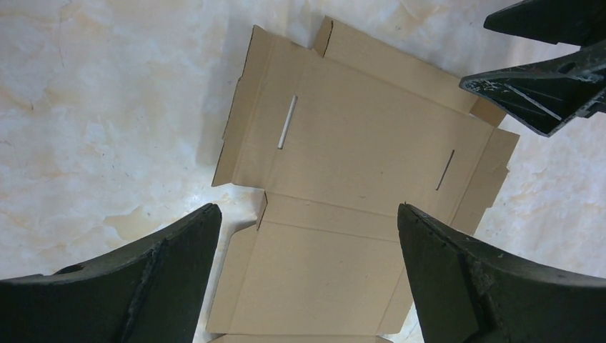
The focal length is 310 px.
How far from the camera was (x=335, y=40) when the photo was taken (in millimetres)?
272

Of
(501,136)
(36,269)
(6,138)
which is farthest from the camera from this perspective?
(501,136)

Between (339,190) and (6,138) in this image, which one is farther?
(339,190)

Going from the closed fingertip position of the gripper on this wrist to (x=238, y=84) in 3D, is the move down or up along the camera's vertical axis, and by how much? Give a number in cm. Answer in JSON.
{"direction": "up", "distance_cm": 9.1}

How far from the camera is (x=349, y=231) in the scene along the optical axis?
33.3cm

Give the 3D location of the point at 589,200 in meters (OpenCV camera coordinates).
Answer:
(0.433, 0.044, 0.469)

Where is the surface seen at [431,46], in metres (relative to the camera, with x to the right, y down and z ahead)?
(0.122, -0.125, 0.305)

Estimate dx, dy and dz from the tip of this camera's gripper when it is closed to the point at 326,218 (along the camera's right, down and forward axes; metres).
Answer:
(0.019, 0.029, 0.170)

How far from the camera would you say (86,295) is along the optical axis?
0.060 m

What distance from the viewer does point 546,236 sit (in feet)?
1.504

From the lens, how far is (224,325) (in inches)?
12.34

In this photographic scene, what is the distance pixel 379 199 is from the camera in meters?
0.335

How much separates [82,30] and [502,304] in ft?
0.910

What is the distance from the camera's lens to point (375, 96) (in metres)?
0.300

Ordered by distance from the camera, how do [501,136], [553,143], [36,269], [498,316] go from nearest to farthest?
[498,316], [36,269], [501,136], [553,143]

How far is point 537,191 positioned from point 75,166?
53.2 centimetres

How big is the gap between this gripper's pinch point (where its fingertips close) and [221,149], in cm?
14.3

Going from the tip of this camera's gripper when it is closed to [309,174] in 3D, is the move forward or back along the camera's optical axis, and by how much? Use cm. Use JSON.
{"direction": "forward", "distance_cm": 15.0}

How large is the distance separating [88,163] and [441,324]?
0.258m

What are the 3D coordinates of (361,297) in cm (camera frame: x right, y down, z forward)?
(6.3, 15.0, 36.6)

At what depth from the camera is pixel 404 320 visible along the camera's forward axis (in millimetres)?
404

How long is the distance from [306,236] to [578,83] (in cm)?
24.9

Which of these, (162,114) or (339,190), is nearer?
(162,114)

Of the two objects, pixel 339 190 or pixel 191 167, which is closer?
pixel 191 167

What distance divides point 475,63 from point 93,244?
1.329ft

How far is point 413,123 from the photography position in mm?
322

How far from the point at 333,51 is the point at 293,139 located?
86 mm
